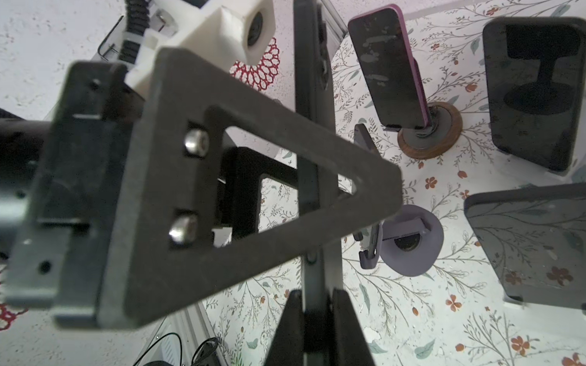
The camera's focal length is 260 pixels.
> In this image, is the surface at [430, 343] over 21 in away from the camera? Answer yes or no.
no
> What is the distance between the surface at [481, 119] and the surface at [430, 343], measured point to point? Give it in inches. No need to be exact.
10 in
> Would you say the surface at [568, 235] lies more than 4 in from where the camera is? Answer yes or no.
yes
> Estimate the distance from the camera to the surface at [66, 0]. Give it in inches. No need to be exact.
18 in
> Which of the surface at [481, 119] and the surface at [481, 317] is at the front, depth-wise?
the surface at [481, 317]
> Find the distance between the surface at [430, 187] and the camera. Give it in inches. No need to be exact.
13 in
